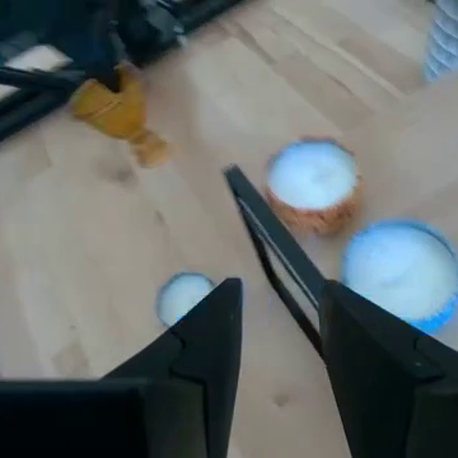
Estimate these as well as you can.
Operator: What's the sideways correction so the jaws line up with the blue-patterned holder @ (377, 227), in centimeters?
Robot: Something like 6.2 centimeters to the right.
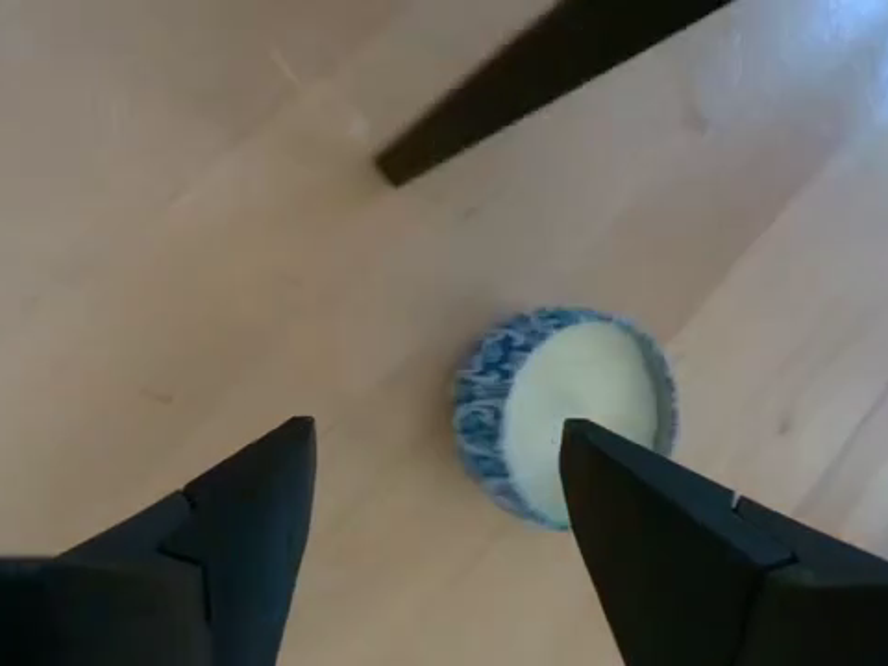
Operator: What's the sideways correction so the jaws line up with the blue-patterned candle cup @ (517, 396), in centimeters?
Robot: Something like 2.5 centimeters to the right.
